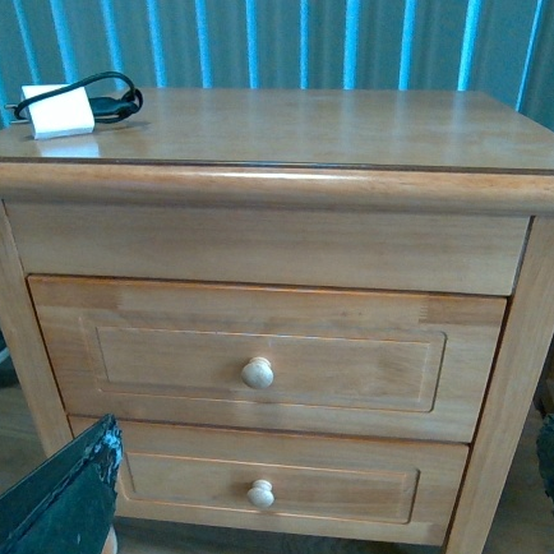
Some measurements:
Operator: how long the drawer seen at (x=360, y=363) is?
Robot: 36.5 cm
